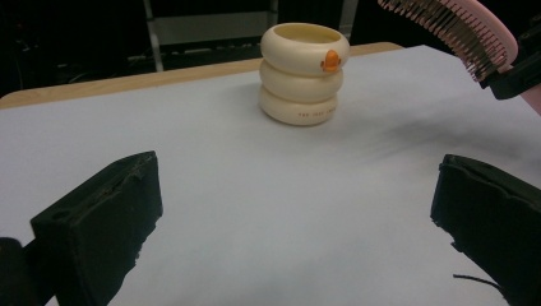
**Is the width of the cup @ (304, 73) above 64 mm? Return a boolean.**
true

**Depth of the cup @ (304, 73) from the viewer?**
It's roughly 0.295 m from the lens.

